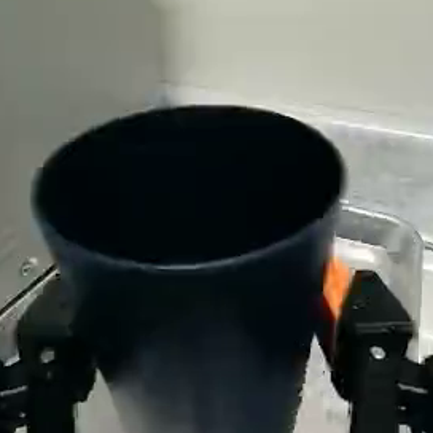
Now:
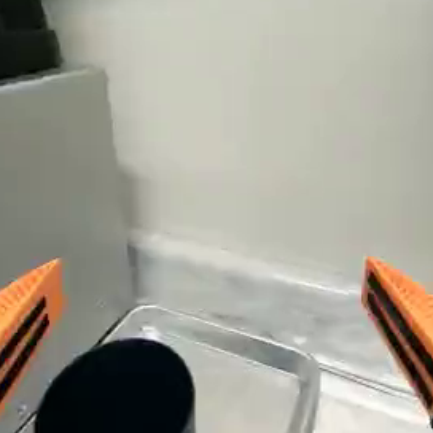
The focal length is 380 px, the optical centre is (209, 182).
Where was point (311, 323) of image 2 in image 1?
[405, 189]
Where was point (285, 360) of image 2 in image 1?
[371, 230]
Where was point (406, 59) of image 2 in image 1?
out of view
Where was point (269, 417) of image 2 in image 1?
hidden
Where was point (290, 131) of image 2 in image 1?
out of view
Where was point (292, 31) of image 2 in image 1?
out of view
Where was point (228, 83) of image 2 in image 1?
out of view
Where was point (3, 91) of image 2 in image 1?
out of view
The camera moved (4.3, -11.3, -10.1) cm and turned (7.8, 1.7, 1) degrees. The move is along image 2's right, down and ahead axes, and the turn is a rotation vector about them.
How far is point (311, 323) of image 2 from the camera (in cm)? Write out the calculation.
Same point in image 1: (405, 189)
Lens distortion: small
With the camera's turn undone = (405, 189) rotated by (-7.8, -1.7, -1) degrees = (394, 237)
Parallax in y = 237 − 323 = -86 px
Pixels from centre = 237 − 182 = 55 px
Depth = (focal length × move down − pixels from centre × move ahead) ÷ parallax = (380 × (-11.3) − 55 × (-10.1)) ÷ (-86) = (-4294 − (-555.5)) ÷ (-86) = -3738.5 ÷ (-86) = 43.5 cm
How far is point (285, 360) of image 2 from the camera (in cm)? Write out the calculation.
Same point in image 1: (371, 230)
Lens distortion: small
With the camera's turn undone = (371, 230) rotated by (-7.8, -1.7, -1) degrees = (363, 280)
Parallax in y = 280 − 360 = -80 px
Pixels from centre = 280 − 182 = 98 px
Depth = (focal length × move down − pixels from centre × move ahead) ÷ parallax = (380 × (-11.3) − 98 × (-10.1)) ÷ (-80) = (-4294 − (-989.8)) ÷ (-80) = -3304.2 ÷ (-80) = 41.3 cm
